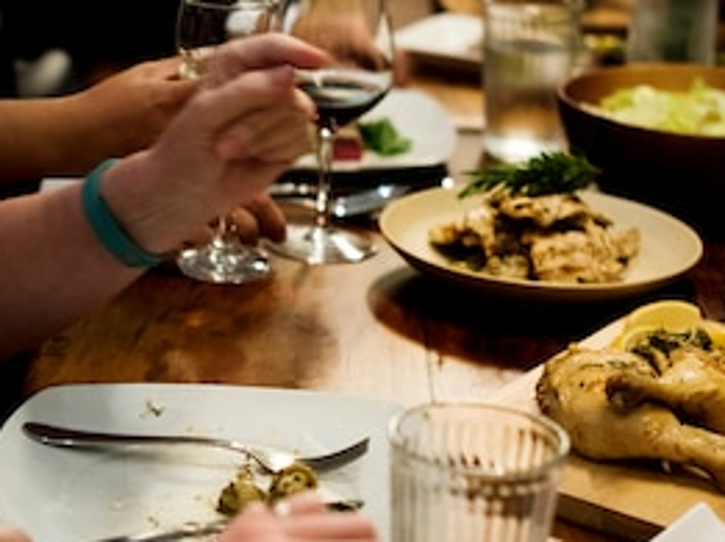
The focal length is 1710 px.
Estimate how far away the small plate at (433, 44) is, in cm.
246.9
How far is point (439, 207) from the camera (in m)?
1.711
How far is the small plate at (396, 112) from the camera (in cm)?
210.5
